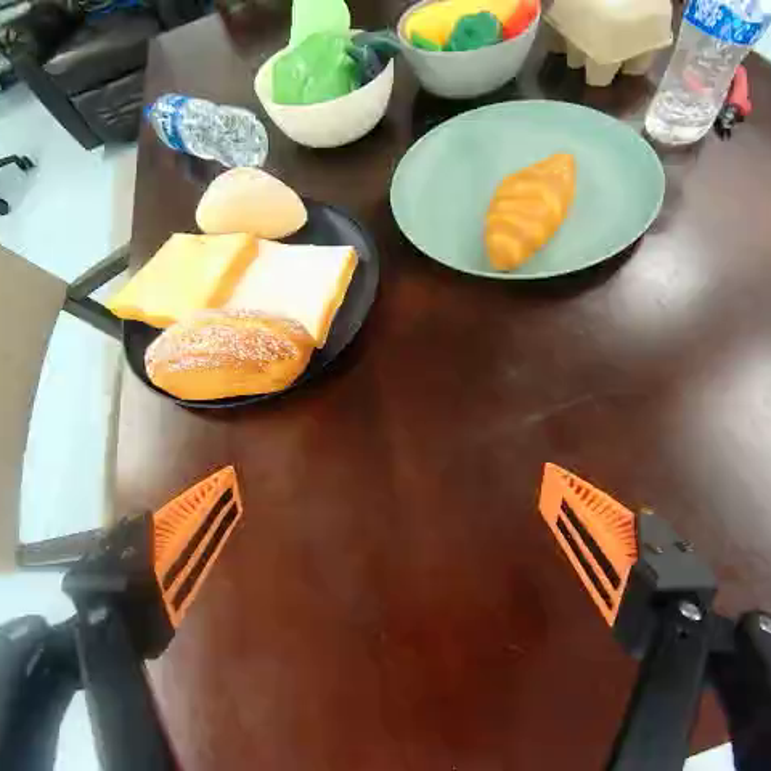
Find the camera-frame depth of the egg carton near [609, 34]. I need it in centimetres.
40.5 centimetres.
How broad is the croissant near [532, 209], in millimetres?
65 millimetres.
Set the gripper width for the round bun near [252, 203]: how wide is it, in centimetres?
6.7 centimetres.
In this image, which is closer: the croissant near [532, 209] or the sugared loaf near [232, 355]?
The sugared loaf.
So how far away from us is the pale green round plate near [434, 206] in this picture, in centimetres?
39.1 centimetres.
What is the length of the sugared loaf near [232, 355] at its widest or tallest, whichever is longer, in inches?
4.8 inches.
